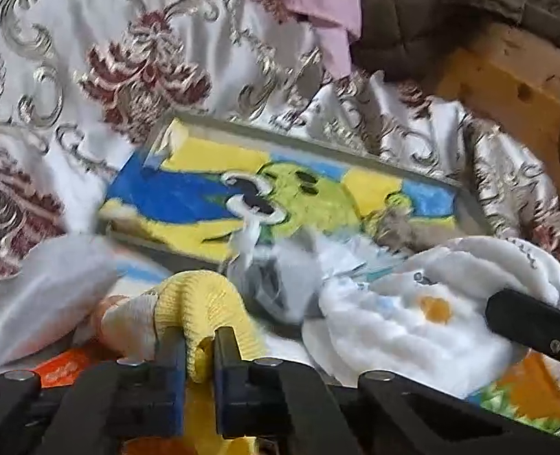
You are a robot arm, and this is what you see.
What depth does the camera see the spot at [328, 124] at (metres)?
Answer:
Roughly 0.646m from the viewpoint.
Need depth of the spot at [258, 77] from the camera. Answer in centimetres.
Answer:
About 63.5cm from the camera.
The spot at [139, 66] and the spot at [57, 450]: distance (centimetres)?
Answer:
approx 54.2cm
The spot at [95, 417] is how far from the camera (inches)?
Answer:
Around 3.0in.
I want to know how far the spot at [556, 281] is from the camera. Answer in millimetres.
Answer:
Approximately 195mm.
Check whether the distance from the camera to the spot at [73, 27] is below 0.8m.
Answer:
yes
